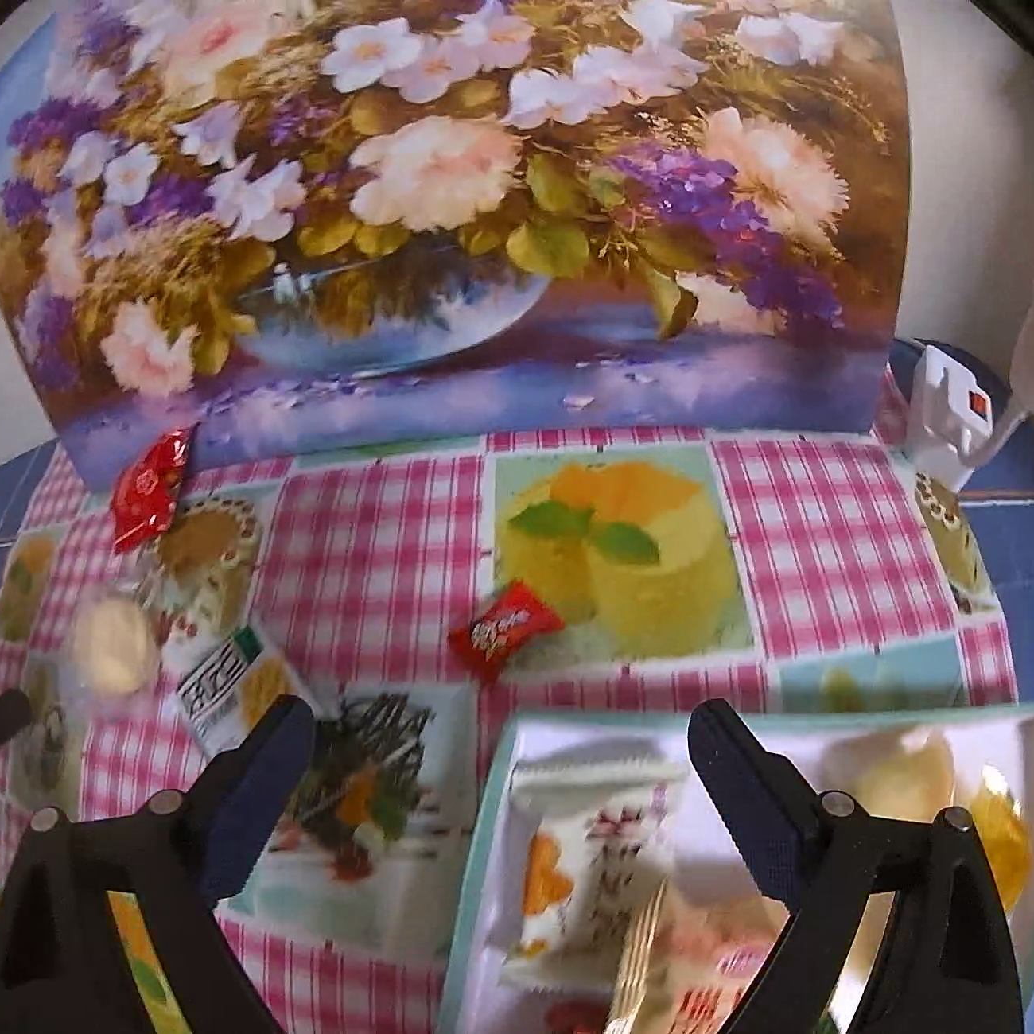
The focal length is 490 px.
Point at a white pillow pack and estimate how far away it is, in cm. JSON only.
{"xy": [592, 860], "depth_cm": 14.0}
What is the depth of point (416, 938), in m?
0.150
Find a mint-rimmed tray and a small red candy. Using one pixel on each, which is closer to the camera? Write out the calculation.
Mint-rimmed tray: at (481, 860), depth ~ 14.4 cm
Small red candy: at (505, 629), depth ~ 19.7 cm
Depths: 14.4 < 19.7
Closer: mint-rimmed tray
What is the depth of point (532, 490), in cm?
24.5
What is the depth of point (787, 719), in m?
0.150
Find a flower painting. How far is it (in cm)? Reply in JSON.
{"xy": [441, 215], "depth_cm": 18.1}
